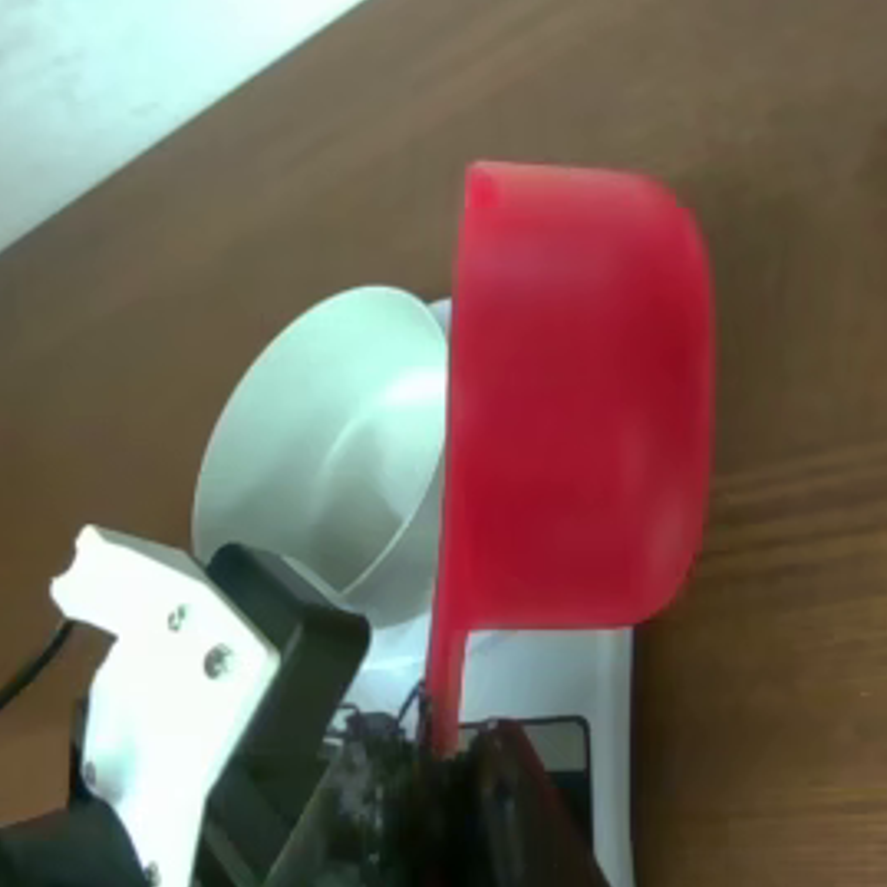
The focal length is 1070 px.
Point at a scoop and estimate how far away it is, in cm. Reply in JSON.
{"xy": [578, 463], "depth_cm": 9.3}
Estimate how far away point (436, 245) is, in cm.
50.5
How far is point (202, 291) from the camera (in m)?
0.640
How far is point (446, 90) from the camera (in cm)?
55.9
